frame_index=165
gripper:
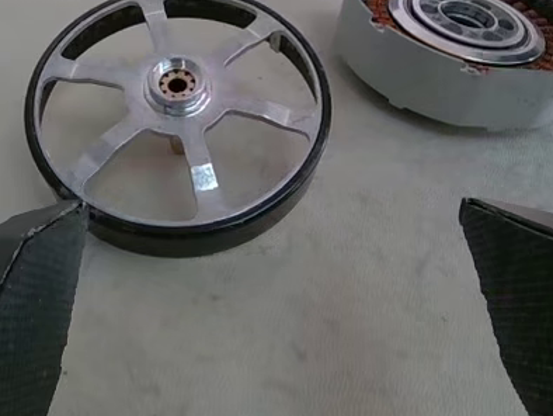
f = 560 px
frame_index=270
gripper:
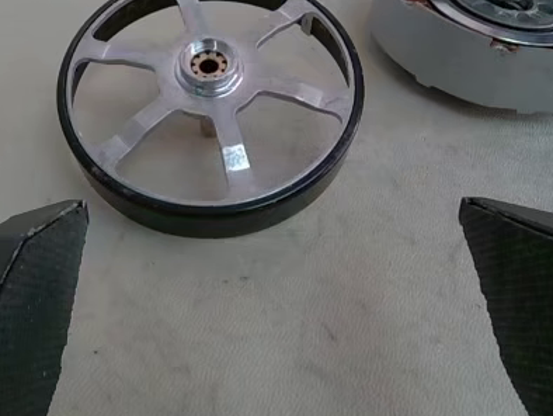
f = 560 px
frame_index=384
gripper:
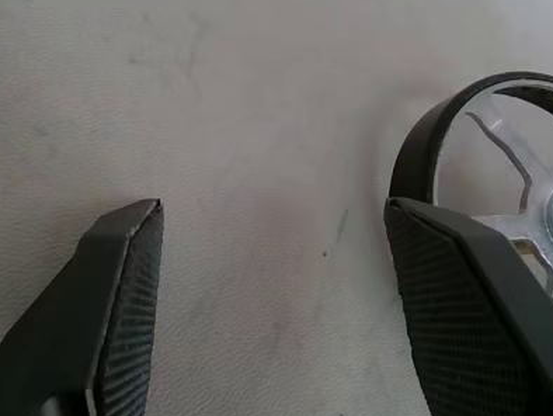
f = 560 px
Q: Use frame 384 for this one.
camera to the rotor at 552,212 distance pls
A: 132 millimetres.
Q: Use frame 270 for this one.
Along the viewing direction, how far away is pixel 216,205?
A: 137 millimetres.
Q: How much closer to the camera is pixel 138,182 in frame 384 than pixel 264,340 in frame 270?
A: 28 millimetres.
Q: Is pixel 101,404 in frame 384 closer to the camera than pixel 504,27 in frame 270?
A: Yes.
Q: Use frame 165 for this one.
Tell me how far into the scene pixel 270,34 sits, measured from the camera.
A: 163 millimetres.
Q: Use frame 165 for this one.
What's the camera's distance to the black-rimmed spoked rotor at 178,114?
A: 144 millimetres.
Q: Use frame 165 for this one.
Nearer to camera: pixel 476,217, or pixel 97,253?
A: Pixel 476,217.
